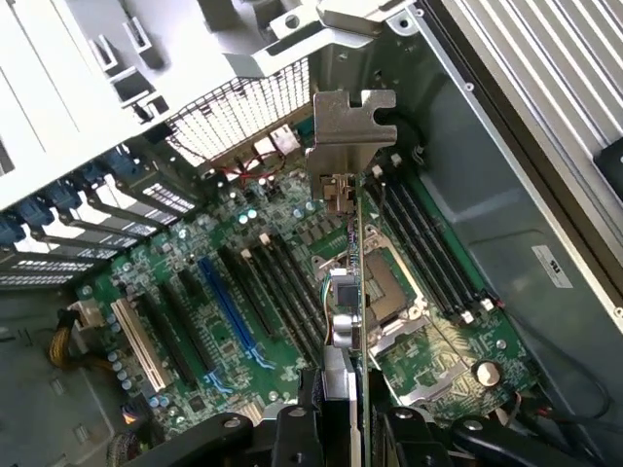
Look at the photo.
> how far is the point at (551, 263) from the green motherboard @ (196, 351) in real life
(in mm) No need to be exact. Digits only.
278
> Which lies at the greater depth: the point at (622, 95) or the point at (490, 413)?
point at (622, 95)
> Give the depth of the green motherboard @ (196, 351) relative to the camera. (in mm) No need to be exact. Digits only.
331
> Could you check if the point at (157, 199) is closer to the camera than 100 millimeters?
No.
> Estimate the camera's range to the point at (197, 355). (in mm) No need to be exact. Digits only.
332
> Work out how far the point at (300, 39) is from the camera's viewpoint. (in mm) No need to be exact. Digits only.
224
> depth of the point at (551, 263)
(in mm) No need to be exact. Digits only.
232
